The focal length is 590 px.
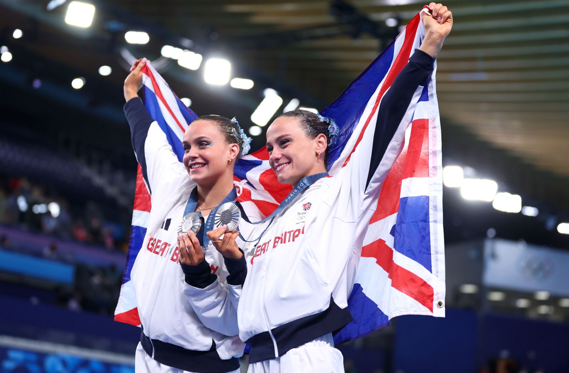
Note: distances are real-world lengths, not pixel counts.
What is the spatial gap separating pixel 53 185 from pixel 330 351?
48.4 ft

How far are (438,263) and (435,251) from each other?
0.04 m

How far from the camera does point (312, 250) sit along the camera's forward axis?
2.00 m

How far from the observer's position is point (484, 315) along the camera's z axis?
13.8 metres

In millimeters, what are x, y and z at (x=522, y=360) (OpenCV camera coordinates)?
(5652, 4136, 14159)

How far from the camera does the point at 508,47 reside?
791cm

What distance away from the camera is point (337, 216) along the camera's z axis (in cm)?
209

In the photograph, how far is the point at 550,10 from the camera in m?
7.07

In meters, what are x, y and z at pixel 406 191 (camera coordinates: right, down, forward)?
(0.46, 0.02, 2.25)

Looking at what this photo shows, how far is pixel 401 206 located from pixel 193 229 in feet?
2.58

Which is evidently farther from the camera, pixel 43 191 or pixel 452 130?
pixel 43 191

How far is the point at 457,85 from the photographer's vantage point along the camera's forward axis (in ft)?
29.5

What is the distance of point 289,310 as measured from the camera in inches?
76.3

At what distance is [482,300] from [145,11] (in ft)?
37.0

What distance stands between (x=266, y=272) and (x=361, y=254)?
1.47 ft

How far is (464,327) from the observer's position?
44.8 ft

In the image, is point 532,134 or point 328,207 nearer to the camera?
point 328,207

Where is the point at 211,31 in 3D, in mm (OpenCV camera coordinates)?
(-1024, -2173, 8325)

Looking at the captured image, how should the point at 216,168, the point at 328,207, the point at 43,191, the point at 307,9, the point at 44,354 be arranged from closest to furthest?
the point at 328,207 → the point at 216,168 → the point at 44,354 → the point at 307,9 → the point at 43,191

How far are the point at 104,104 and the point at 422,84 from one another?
42.4 feet

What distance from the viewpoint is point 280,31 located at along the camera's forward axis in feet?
27.9

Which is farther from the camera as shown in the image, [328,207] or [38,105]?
[38,105]

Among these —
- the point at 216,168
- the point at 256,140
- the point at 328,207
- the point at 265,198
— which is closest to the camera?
the point at 328,207
